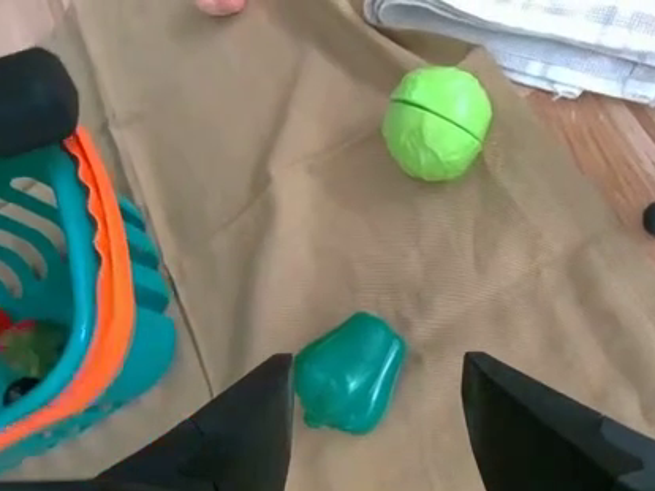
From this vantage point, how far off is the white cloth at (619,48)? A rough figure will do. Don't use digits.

Twenty-three centimetres

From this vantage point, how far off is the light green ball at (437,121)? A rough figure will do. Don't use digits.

Twenty-three centimetres

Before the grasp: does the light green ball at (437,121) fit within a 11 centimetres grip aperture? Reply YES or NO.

YES

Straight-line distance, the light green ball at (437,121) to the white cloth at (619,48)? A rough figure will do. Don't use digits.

Nine centimetres

